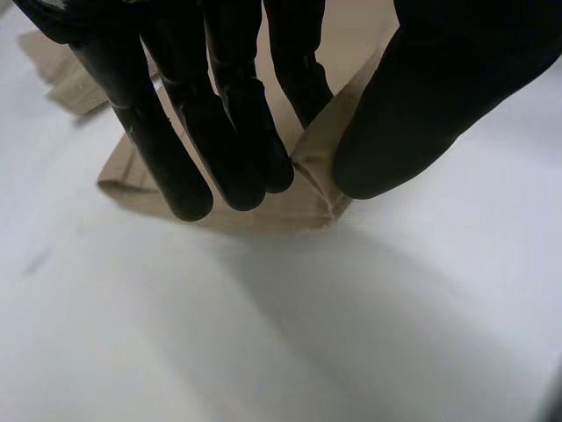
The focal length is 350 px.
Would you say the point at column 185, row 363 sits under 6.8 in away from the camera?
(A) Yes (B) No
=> B
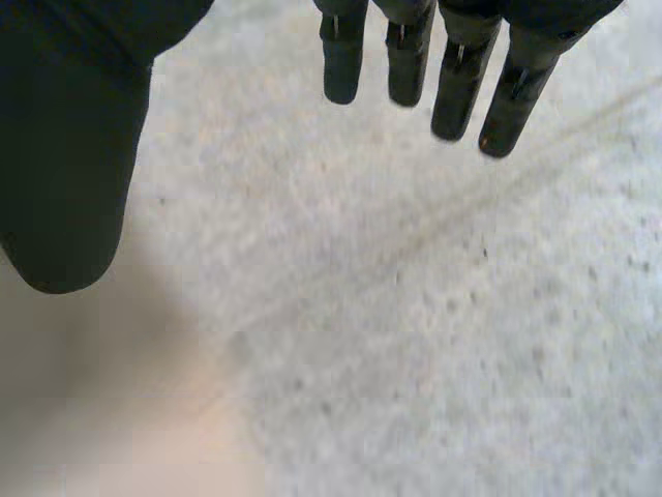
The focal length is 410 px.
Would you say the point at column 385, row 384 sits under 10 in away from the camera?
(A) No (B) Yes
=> A
